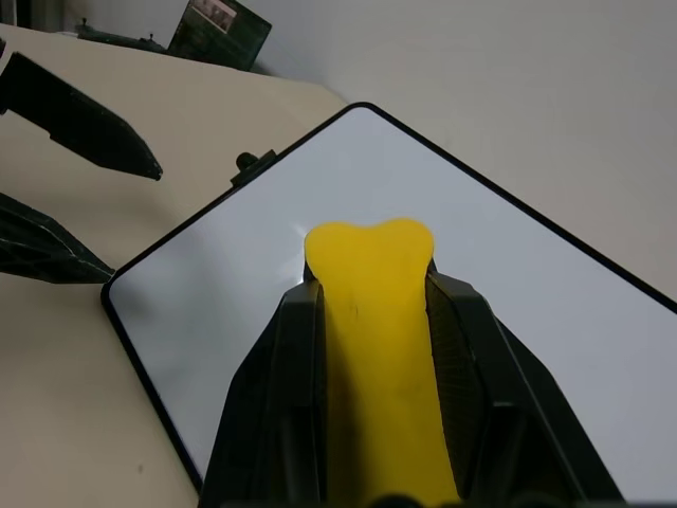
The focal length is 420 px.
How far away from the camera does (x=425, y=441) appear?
81 millimetres

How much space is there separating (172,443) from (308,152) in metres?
0.169

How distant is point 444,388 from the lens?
0.081 m

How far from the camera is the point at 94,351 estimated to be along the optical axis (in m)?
0.207

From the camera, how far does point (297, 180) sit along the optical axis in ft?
0.794

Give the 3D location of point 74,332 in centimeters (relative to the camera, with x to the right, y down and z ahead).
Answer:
(-13.2, 4.1, 21.1)

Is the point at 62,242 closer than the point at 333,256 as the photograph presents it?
No

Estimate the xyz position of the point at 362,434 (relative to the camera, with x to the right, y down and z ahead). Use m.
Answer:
(0.006, 0.036, 0.083)

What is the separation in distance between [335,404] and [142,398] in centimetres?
14.7

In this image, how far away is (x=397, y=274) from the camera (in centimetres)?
10.0

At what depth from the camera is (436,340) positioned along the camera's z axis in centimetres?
8.8

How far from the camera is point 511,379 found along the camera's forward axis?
6.4 centimetres

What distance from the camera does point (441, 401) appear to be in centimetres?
8.4

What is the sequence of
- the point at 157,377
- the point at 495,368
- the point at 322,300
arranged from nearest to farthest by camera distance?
the point at 495,368
the point at 322,300
the point at 157,377

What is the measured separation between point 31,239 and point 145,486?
0.109m

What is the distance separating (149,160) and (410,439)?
0.189 meters

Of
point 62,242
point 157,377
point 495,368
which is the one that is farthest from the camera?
point 157,377

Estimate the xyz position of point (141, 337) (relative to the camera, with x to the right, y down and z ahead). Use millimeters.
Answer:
(-97, 42, 211)

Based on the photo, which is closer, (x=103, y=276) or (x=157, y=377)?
(x=103, y=276)

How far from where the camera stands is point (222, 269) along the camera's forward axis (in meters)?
0.222

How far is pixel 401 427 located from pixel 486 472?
20 mm

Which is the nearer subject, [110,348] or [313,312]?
[313,312]

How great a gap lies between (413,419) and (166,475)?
0.139m
